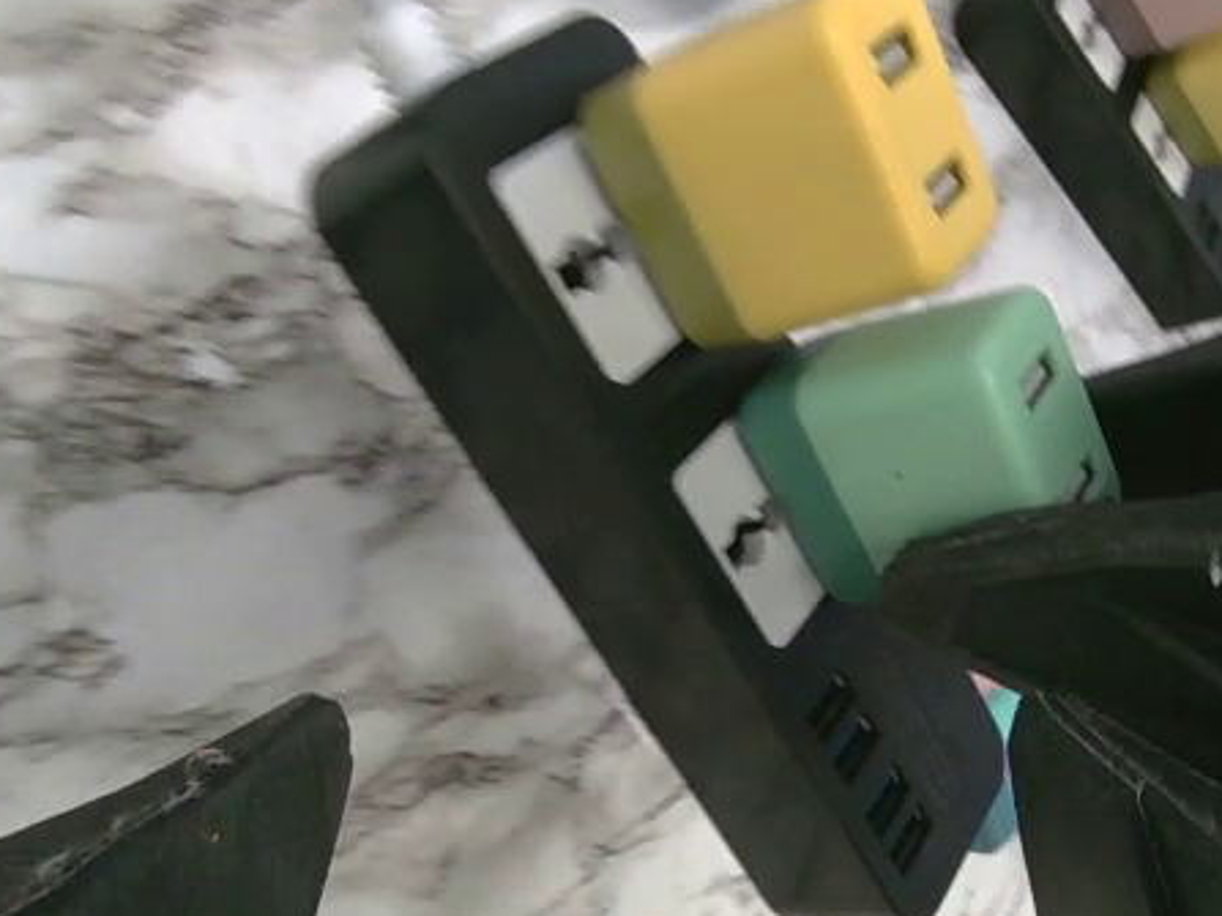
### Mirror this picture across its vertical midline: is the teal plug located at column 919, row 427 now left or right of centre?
Left

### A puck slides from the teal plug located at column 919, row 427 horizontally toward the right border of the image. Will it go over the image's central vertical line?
No

